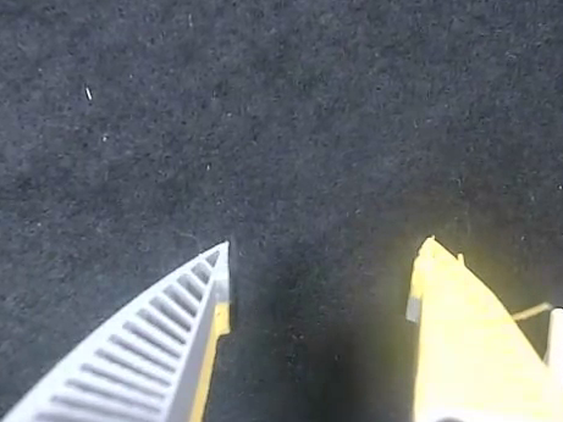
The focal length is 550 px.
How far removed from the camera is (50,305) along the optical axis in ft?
0.494

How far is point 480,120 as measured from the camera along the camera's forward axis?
6.52 inches

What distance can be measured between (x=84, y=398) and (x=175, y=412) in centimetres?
1.3

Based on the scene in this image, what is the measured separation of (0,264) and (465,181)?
0.132m

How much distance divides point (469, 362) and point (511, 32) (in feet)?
0.382

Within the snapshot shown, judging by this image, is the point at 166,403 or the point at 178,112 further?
the point at 178,112

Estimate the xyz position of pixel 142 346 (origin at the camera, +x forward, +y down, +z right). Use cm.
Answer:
(9.6, 2.3, -2.3)

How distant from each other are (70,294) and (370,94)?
10.0cm

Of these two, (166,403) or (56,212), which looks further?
(56,212)

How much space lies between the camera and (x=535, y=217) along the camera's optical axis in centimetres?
16.8

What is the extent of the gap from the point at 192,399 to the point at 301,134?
87 mm

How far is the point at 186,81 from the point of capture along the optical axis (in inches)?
6.10

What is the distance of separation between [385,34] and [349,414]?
110 millimetres

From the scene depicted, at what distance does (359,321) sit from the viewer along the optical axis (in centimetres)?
16.1

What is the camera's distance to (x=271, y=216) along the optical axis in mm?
158

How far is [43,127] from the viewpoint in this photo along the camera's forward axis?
150 mm

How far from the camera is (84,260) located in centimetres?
15.2

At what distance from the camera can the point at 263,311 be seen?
0.157 m

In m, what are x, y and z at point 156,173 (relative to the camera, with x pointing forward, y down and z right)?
(0.154, -0.010, -0.034)

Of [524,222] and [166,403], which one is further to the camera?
[524,222]

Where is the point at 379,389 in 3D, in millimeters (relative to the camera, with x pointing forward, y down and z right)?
(162, 51, 28)
